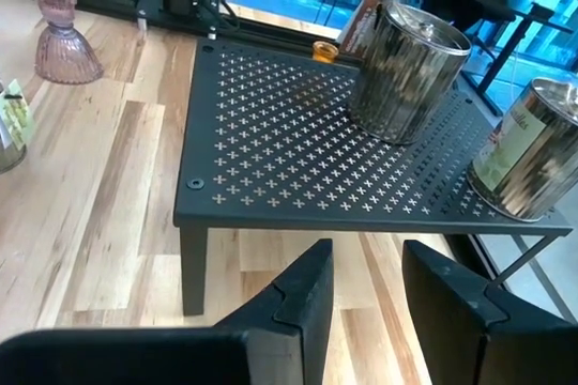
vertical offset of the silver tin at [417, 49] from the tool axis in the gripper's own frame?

6.6 cm up

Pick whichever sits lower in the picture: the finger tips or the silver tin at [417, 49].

the finger tips

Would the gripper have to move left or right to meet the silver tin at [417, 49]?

right

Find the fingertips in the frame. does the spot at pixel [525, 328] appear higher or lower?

lower

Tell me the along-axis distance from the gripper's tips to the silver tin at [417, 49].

17.9 cm

